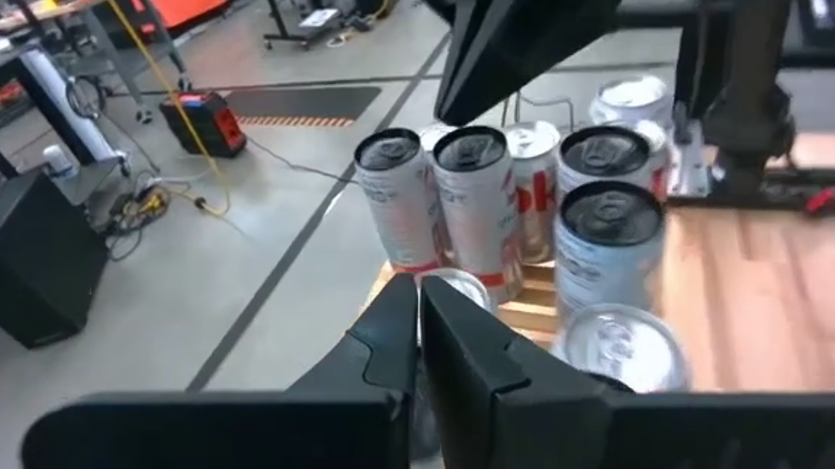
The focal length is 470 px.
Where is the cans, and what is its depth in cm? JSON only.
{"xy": [478, 208], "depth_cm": 33.8}
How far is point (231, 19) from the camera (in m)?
5.310
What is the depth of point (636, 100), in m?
0.384
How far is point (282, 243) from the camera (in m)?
2.193
